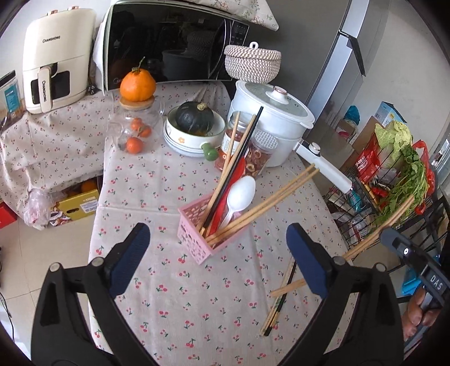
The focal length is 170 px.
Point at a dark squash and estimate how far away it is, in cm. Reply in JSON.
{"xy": [194, 118], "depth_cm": 38.1}
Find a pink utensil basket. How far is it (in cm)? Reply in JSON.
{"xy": [197, 239], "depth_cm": 21.8}
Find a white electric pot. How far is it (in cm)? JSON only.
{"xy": [270, 113], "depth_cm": 34.4}
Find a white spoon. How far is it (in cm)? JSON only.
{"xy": [240, 194], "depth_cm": 23.3}
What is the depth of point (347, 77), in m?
0.471
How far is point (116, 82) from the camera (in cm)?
34.1
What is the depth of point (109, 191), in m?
0.304
